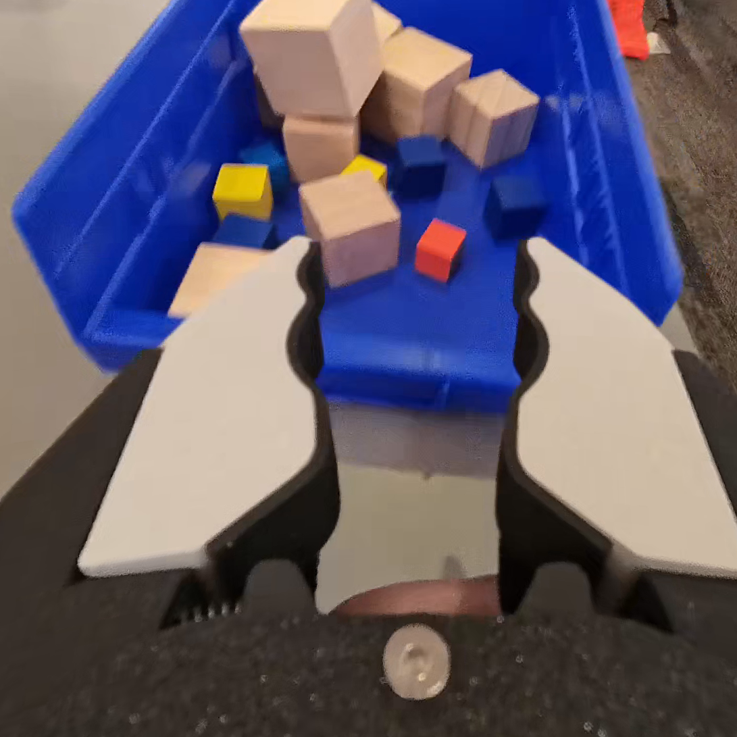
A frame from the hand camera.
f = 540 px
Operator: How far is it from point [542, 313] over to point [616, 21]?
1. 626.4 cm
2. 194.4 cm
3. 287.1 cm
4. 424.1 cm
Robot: 2
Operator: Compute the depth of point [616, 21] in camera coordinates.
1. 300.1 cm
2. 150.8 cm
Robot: 2
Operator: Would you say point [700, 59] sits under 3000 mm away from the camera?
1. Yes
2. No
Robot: 1
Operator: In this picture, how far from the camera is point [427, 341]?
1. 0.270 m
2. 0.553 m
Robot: 1
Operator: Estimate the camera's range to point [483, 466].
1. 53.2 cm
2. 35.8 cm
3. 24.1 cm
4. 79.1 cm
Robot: 3
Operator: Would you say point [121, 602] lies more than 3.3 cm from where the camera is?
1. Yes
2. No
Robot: 1
